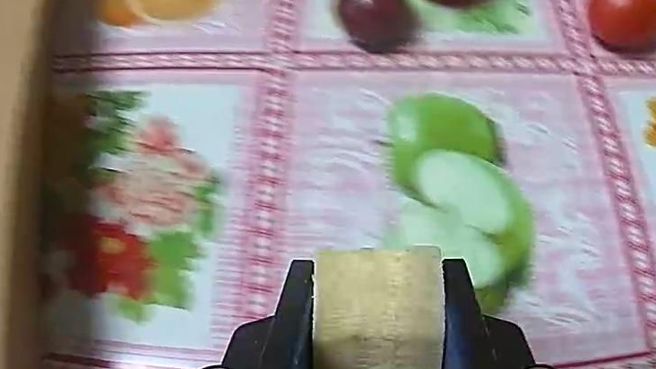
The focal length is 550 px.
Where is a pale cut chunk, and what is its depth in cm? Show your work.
Location: (375, 300)
Edges: (313, 320), (443, 317)
Apparent size = √((443 − 313)² + (320 − 317)²) = 130 px
Real size ≈ 2.5 cm
Distance from the camera = focal length × real size / apparent size = 550 × 2.5 / 130 = 10.6 cm
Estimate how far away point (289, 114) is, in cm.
19.5
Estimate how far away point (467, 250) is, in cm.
16.8
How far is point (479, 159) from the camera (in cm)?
18.7
